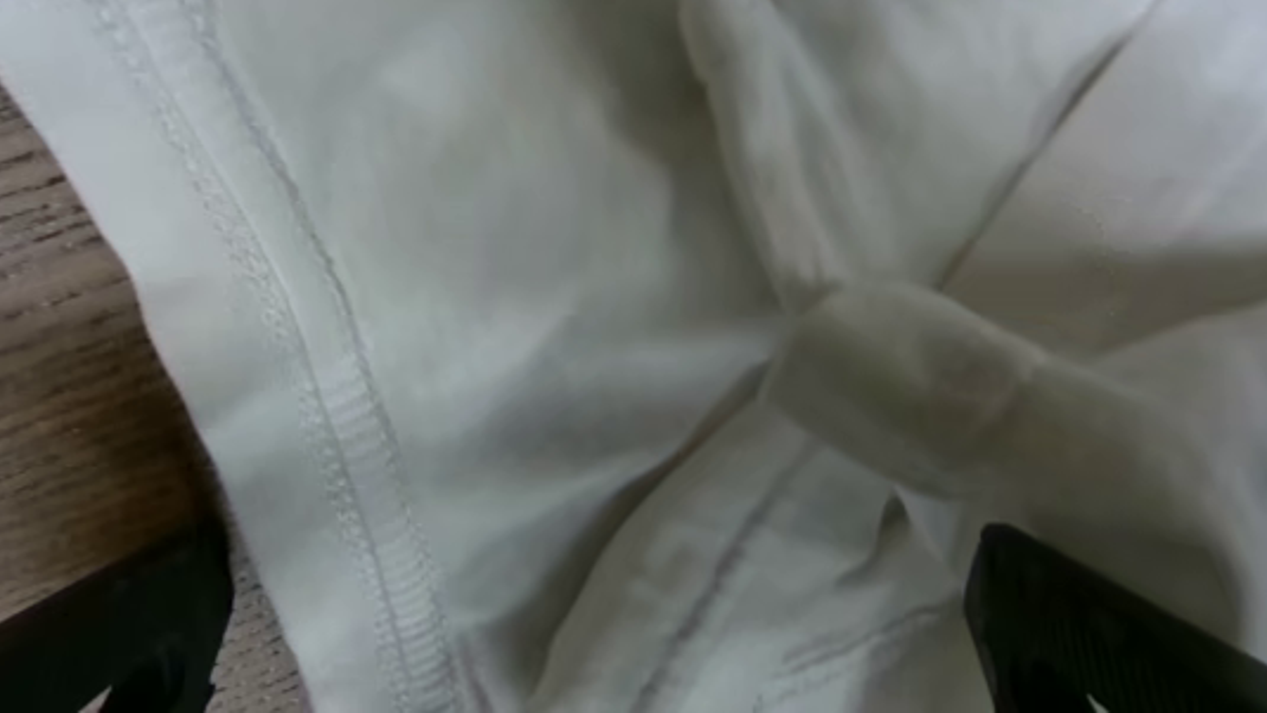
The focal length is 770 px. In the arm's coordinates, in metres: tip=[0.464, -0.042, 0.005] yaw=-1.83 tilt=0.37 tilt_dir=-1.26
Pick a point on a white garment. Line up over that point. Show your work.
White garment: at (351, 65)
Going straight down, the gripper lands at: (556, 489)
Gap right in the image: about -0.024 m
Gap up in the image: about 0.059 m
Image right, in the arm's axes = (cos(yaw), sin(yaw)) = (cos(-1.83), sin(-1.83)) = (-0.256, -0.967)
Image up, in the arm's axes = (-sin(yaw), cos(yaw)) = (0.967, -0.256)
Move = gap right * image right + gap up * image up = -0.024 * (-0.256, -0.967) + 0.059 * (0.967, -0.256) = (0.063, 0.008) m
New position = tip + move = (0.464, -0.042) + (0.063, 0.008) = (0.527, -0.034) m
Length of the move = sqrt(0.063^2 + 0.008^2) = 0.064 m
Lined up already (within 0.02 m)? 0.064 >= 0.02, so no
